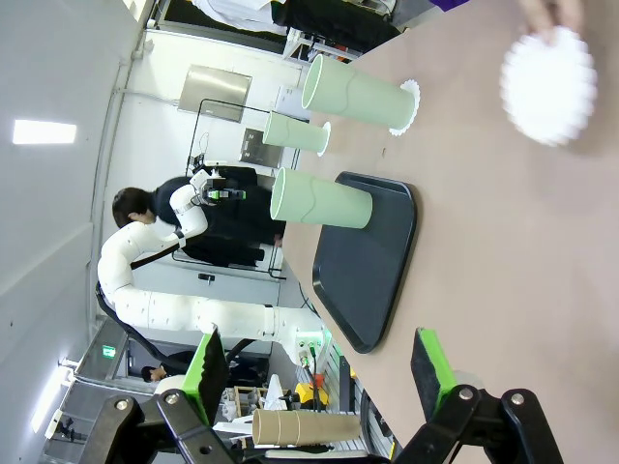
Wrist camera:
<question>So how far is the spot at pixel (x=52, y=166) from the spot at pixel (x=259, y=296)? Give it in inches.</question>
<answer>115.9 in</answer>
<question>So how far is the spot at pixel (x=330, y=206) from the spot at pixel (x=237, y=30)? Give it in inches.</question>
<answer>169.1 in</answer>
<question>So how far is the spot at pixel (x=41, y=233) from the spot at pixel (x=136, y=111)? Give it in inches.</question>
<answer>78.5 in</answer>
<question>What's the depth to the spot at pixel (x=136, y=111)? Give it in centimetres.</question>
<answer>366.9 cm</answer>
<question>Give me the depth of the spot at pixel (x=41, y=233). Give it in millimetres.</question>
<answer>2366 mm</answer>
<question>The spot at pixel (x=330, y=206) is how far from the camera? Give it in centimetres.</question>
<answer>55.3 cm</answer>
